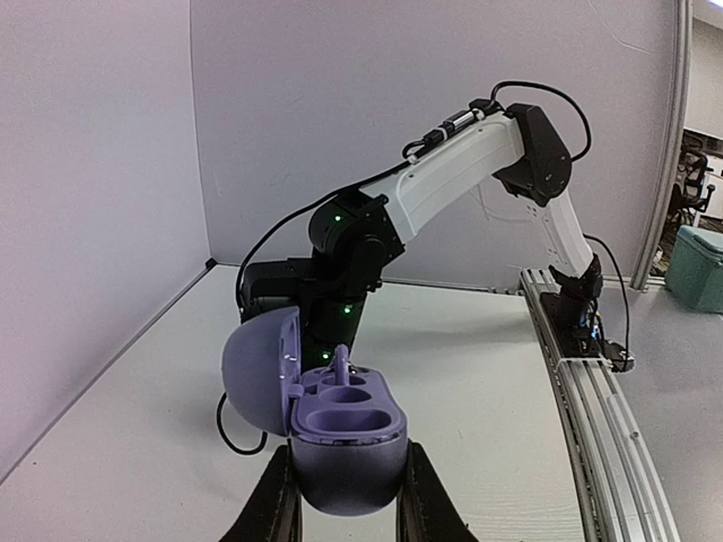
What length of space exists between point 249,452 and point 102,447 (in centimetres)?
21.1

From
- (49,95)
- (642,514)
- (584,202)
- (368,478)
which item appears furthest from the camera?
(584,202)

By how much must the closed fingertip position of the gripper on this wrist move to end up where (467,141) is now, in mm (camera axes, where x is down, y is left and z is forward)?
(-181, -120, 278)

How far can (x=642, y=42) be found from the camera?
535mm

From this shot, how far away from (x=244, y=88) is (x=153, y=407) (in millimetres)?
635

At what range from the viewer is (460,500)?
14.11 inches

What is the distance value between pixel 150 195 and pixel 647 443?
3.047 feet

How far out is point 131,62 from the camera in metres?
0.54

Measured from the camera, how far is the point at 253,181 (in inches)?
32.45

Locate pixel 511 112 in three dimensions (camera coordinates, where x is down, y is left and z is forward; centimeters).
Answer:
(-16.8, -17.6, 37.4)

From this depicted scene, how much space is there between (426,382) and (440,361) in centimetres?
5.3

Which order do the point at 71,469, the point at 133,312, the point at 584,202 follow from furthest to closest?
the point at 584,202 → the point at 133,312 → the point at 71,469

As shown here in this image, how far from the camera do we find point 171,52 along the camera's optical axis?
636 millimetres

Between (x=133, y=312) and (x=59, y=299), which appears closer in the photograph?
(x=59, y=299)

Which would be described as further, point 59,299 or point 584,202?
point 584,202

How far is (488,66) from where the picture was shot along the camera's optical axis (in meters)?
0.64

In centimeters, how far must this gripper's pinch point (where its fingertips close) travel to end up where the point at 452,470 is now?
37.8

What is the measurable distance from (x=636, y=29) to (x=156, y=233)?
3.523 ft

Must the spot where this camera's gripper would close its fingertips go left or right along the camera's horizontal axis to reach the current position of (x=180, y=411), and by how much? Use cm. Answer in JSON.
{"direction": "left", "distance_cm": 24.1}

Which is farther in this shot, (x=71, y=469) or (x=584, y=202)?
(x=584, y=202)

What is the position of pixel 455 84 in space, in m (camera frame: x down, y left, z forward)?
(-0.349, -0.201, 0.663)

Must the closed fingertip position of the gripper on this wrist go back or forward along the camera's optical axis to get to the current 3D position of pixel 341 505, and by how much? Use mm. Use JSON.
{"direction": "back", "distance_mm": 21}

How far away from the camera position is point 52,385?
1.445 feet

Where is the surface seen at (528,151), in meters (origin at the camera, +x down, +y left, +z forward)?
(-0.125, -0.195, 0.379)

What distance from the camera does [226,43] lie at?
0.69m

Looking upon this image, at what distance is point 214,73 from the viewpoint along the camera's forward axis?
0.72 m

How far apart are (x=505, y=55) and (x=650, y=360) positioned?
2.054 ft
